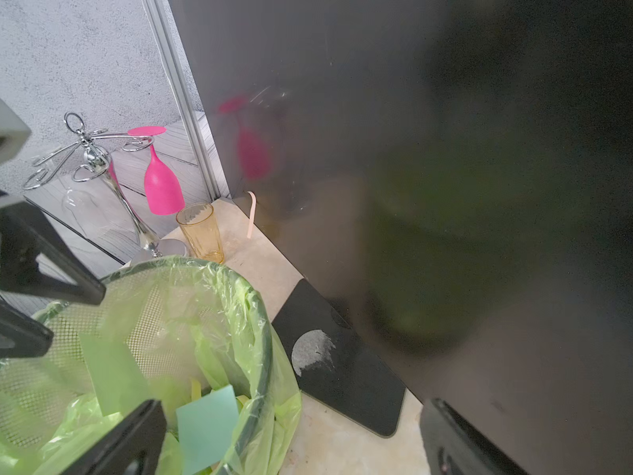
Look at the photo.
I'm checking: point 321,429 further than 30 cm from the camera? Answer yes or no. yes
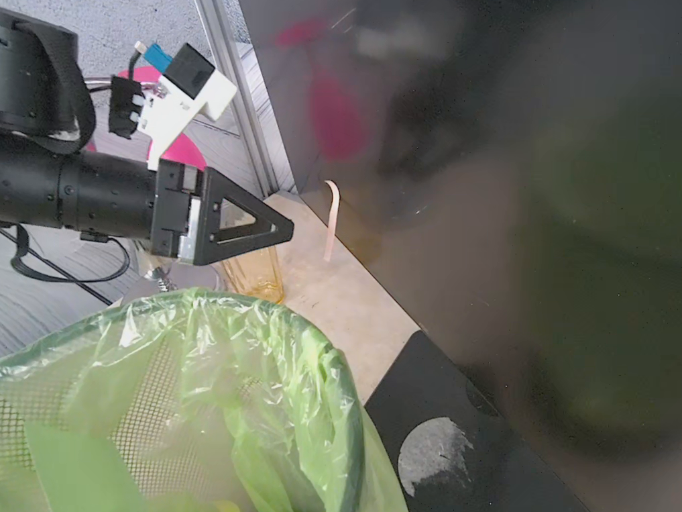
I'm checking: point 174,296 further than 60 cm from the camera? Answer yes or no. no
